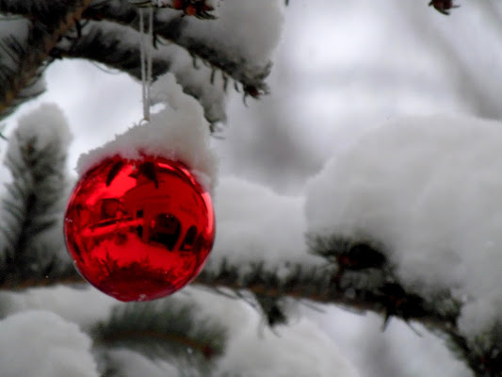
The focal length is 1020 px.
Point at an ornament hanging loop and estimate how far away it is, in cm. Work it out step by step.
Location: (146, 58)
Edge pixels: (146, 120), (148, 8)
Apparent size = √((148 - 146)² + (120 - 8)²) = 112 px
Physical size ≈ 5.6 cm
Depth = focal length × physical size / apparent size = 1020 × 5.6 / 112 = 51.0 cm
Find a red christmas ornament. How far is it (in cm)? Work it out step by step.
Location: (139, 226)
Edge pixels: (64, 226), (213, 228)
Apparent size = √((213 - 64)² + (228 - 226)²) = 149 px
Physical size ≈ 6.1 cm
Depth = focal length × physical size / apparent size = 1020 × 6.1 / 149 = 41.8 cm
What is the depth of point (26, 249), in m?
0.501
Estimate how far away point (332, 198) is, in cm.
51.0
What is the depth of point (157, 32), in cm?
49.5
